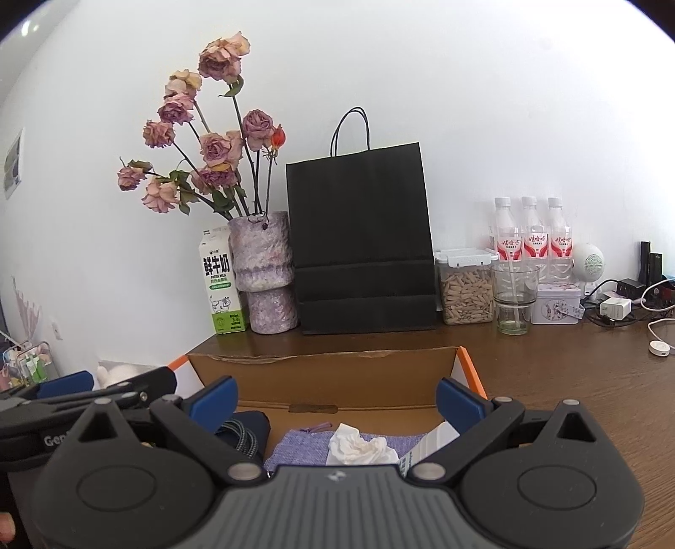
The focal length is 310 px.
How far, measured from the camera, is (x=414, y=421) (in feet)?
0.981

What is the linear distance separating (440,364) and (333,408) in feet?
0.418

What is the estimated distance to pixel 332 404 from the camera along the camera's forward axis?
0.343 meters

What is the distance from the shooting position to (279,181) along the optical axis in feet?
2.112

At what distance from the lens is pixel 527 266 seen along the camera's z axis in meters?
0.491

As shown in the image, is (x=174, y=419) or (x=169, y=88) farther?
(x=169, y=88)

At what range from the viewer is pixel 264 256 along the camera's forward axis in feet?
1.912

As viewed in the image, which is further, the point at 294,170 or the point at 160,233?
the point at 160,233

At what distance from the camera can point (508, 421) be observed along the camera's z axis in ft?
0.238

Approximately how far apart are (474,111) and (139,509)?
2.358ft

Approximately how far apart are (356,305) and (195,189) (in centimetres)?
42.6

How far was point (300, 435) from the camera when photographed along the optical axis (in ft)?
0.942

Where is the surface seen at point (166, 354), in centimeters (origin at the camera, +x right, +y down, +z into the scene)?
(-54.1, 15.7, 87.8)

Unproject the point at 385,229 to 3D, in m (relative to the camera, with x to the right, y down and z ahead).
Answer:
(0.081, -0.129, 0.524)

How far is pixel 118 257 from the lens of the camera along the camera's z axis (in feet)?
2.730

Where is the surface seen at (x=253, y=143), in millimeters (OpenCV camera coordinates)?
(-146, -276, 475)

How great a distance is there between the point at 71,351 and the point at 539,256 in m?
1.772

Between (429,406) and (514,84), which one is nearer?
(429,406)

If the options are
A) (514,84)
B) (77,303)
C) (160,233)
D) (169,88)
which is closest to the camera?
(169,88)

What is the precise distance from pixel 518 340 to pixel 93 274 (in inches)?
50.33

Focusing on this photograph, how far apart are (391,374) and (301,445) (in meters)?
0.116

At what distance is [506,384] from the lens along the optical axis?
13.10 inches

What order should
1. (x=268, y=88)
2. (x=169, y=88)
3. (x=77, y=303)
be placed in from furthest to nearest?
(x=77, y=303)
(x=268, y=88)
(x=169, y=88)
